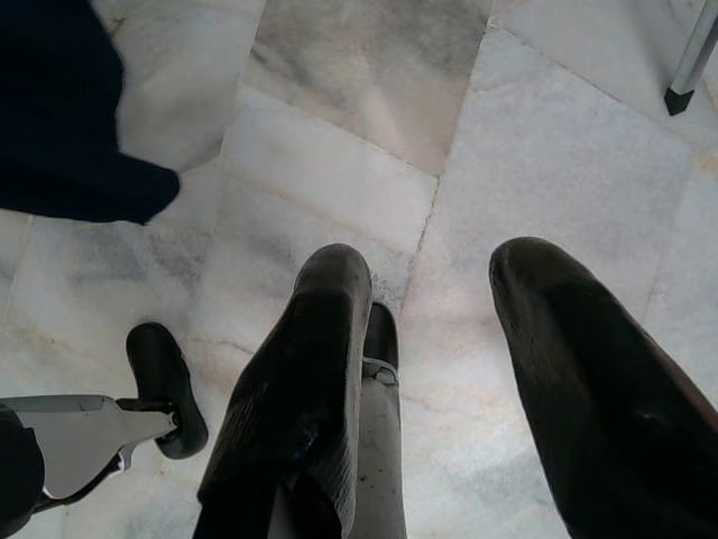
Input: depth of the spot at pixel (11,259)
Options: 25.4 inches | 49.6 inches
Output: 25.4 inches
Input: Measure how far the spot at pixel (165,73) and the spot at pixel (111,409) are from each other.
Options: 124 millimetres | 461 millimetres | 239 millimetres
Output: 461 millimetres
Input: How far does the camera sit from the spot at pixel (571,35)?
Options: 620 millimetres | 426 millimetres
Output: 620 millimetres
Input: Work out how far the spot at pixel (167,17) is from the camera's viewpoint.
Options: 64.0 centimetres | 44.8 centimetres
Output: 64.0 centimetres
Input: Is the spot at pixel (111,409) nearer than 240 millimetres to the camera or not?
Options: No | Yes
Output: No
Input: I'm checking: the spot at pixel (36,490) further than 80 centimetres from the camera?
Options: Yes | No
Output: No
